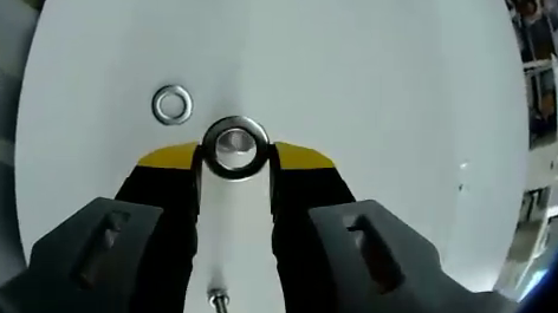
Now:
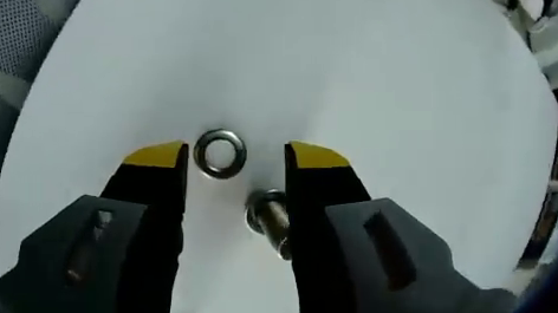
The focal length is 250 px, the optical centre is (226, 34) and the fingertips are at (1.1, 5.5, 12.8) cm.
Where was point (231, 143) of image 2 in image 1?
[179, 96]
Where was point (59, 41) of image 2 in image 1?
[27, 78]
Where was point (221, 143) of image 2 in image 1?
[169, 97]
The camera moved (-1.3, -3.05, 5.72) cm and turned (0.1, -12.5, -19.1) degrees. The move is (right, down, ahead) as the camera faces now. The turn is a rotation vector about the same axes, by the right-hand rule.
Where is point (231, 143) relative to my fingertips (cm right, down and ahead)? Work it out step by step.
In image 1: (179, 96)
Lens distortion: too large to triangulate
Depth ≈ 16.6 cm
Right of the camera ≈ 0.4 cm
Down from the camera ≈ 7.7 cm
Offset = (right, down, depth) - fingertips = (0.4, 7.7, 16.6) - (1.1, 5.5, 12.8) = (-0.7, 2.2, 3.8) cm
If I closed now, would that point be between the fingertips? no
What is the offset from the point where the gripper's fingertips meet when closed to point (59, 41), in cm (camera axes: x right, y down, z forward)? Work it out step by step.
In image 1: (27, 78)
Lens distortion: too large to triangulate
Depth ≈ 18.2 cm
Right of the camera ≈ -14.4 cm
Down from the camera ≈ 0.7 cm
Offset = (right, down, depth) - fingertips = (-14.4, 0.7, 18.2) - (1.1, 5.5, 12.8) = (-15.5, -4.8, 5.4) cm
If I closed now, would that point be between the fingertips? no
